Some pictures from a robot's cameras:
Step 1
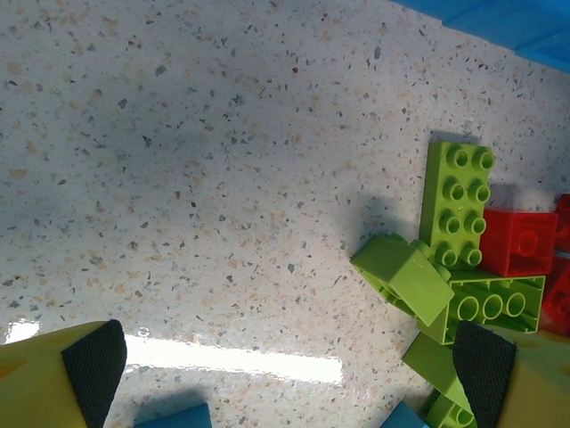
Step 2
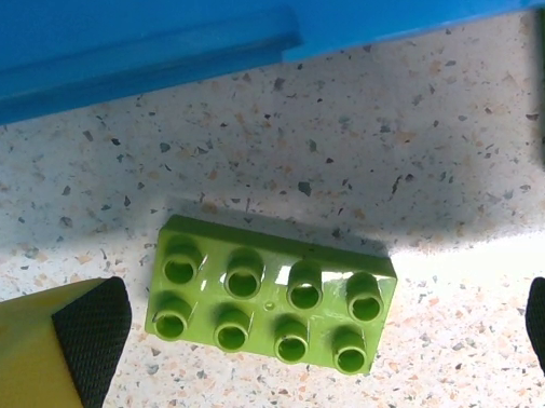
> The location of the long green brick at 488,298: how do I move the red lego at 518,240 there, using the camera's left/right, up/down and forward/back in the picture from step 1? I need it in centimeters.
left: 1.6cm / down: 2.9cm / back: 0.1cm
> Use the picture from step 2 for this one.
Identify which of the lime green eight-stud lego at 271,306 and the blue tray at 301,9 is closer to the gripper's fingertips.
the lime green eight-stud lego
